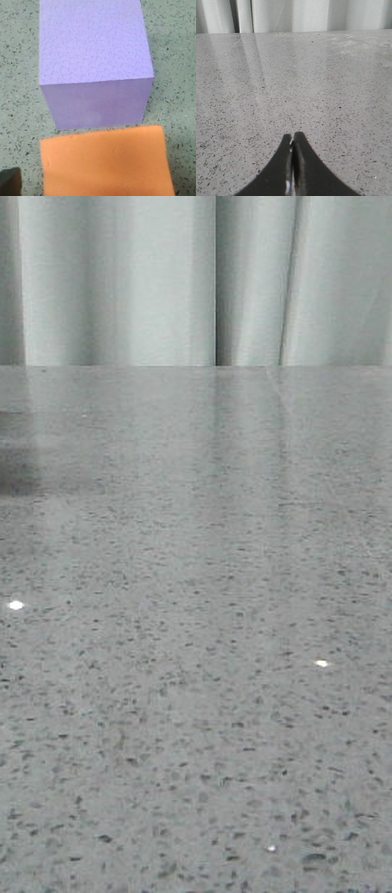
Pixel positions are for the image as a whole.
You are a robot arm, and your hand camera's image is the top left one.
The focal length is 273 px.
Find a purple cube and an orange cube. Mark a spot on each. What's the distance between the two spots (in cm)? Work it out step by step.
Purple cube: at (94, 62), depth ≈ 14.6 cm
Orange cube: at (111, 195), depth ≈ 11.7 cm
Difference in the image plane ≈ 6.4 cm
Depth difference = 14.6 − 11.7 = 2.9 cm
Total distance = √(difference in the image plane² + depth difference²) = √(6.4² + 2.9²) = 7.0 cm
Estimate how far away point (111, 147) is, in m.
0.13
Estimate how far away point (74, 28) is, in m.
0.16
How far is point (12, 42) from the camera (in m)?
0.23
